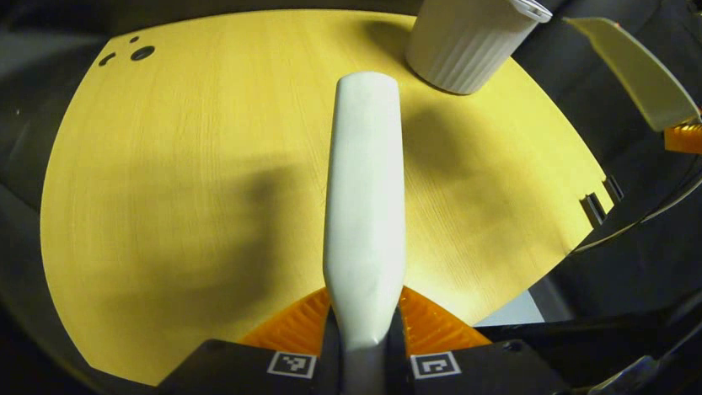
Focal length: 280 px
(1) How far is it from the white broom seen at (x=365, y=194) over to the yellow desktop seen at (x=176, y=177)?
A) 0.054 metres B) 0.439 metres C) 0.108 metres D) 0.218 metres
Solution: D
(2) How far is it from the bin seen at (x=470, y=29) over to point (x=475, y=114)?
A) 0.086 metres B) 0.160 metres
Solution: B
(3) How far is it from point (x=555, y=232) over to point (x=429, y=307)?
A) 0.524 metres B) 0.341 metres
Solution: B
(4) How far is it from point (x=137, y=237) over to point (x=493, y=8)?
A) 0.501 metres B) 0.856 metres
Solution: A
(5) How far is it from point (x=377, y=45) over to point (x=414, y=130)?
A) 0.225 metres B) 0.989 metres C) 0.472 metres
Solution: A
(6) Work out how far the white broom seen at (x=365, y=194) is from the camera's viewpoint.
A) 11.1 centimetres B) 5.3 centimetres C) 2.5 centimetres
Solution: A
